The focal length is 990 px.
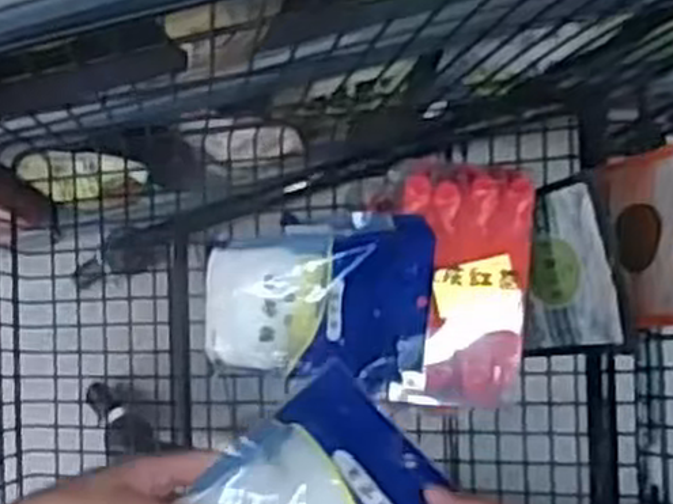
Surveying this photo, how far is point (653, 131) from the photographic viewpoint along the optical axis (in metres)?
0.961

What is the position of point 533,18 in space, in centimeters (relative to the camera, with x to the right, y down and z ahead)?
(18.7, -23.3, 111.7)

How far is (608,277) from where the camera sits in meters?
0.794

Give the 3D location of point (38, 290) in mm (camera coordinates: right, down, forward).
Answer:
(-261, 32, 848)

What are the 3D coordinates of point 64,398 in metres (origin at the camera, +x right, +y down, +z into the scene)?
(-0.239, 0.130, 0.853)

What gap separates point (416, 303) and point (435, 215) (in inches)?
2.86

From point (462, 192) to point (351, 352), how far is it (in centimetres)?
14.9

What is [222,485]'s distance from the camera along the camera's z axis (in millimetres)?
500

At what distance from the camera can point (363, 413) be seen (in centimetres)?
57.6

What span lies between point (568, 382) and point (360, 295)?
0.788 feet

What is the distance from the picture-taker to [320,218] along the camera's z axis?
89.8cm

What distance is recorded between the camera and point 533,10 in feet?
3.652

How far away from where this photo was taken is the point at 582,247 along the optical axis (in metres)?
0.812

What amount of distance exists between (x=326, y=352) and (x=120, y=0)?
1.100 feet

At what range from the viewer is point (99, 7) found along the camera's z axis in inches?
24.90

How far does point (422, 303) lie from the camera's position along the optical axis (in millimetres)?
791

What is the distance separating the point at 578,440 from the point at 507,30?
44.0 centimetres
